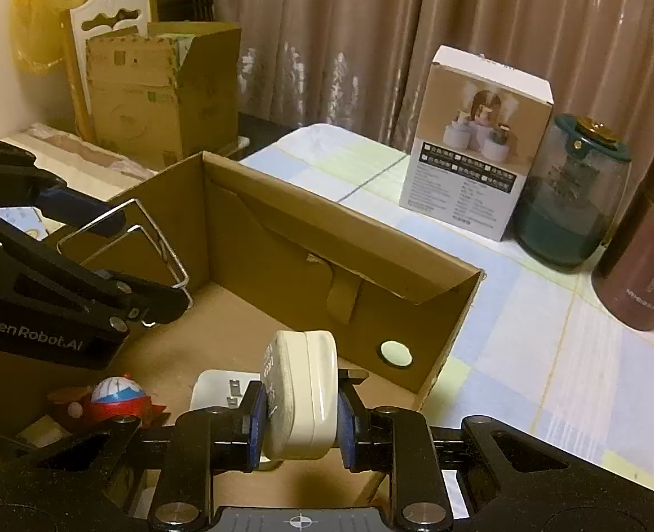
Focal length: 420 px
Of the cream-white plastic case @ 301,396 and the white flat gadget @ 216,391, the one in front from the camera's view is the cream-white plastic case.
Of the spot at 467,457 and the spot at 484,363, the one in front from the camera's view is the spot at 467,457.
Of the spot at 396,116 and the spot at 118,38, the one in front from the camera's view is the spot at 118,38.
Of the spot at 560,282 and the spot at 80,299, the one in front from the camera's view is the spot at 80,299.
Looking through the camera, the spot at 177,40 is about 876 millimetres away.
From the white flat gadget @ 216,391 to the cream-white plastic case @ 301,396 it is 150 millimetres.
